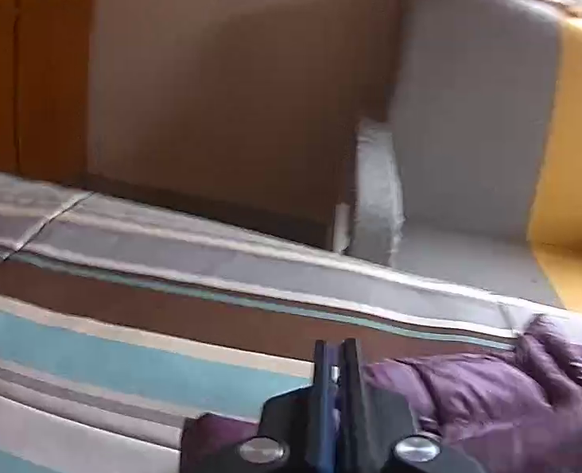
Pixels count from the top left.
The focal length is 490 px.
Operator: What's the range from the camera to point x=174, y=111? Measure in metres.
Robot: 1.433 m
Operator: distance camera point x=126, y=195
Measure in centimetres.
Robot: 159.0 cm
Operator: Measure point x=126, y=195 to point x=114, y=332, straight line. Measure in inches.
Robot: 53.3 in
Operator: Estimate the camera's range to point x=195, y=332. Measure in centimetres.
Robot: 34.0 cm
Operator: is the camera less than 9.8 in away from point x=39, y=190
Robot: No
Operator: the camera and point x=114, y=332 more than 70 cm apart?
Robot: No
